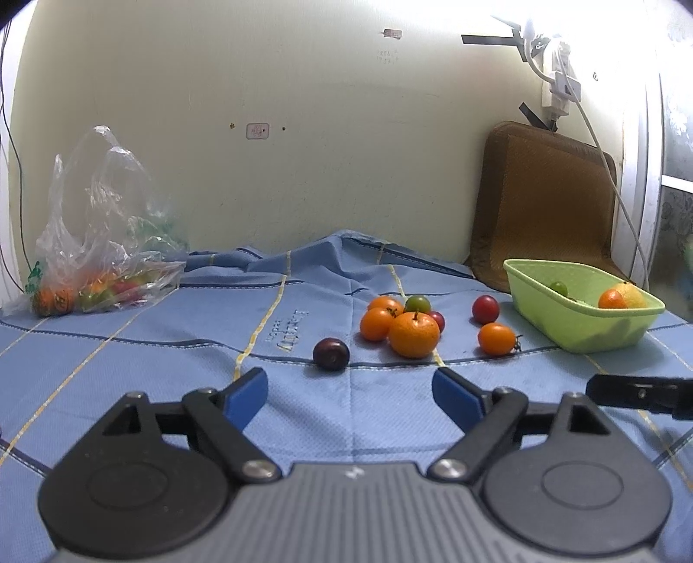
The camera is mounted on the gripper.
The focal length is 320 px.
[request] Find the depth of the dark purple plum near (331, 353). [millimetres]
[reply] I'd say 232 millimetres.
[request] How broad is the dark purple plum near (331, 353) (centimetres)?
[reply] Roughly 2.8 centimetres.
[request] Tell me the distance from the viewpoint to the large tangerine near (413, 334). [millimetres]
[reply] I'd say 244 millimetres.
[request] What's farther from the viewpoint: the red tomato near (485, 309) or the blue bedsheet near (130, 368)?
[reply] The red tomato, it's more distant.
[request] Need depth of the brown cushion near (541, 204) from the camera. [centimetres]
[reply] Depth: 48.1 centimetres.
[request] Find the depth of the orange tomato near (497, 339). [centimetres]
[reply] 25.1 centimetres from the camera.
